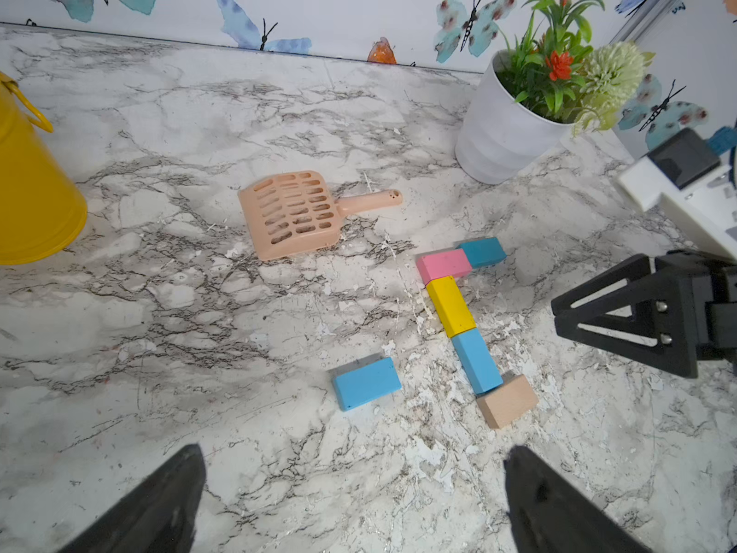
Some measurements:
Is it the case that the back wall seen at [174, 19] lies farther from the camera than the peach scoop seen at [291, 214]?
A) No
B) Yes
B
Is it the case that the point at [419, 411] lies farther from the camera than the marble table seen at [121, 345]?
A) Yes
B) No
A
Is it the case that the point at [652, 22] lies farther from the camera than the point at [284, 336]?
A) No
B) Yes
B
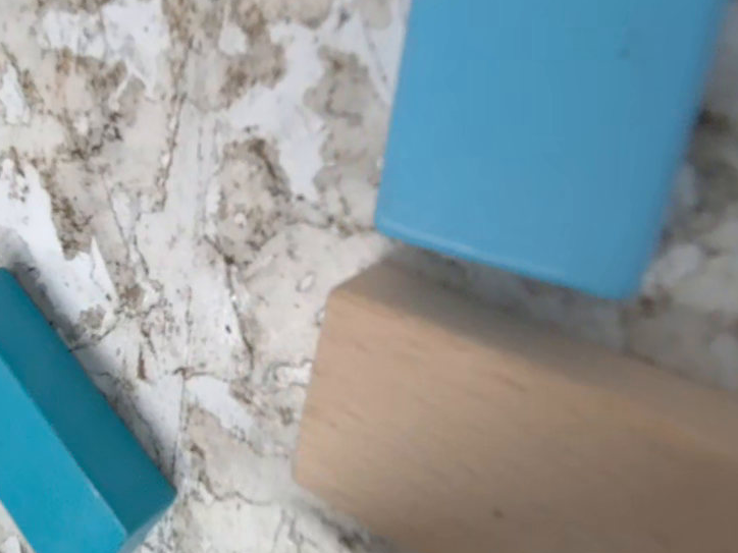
Is it the case that the point at [200, 238] lies farther from the camera than the tan block seen at [604, 506]?
A) Yes
B) No
A
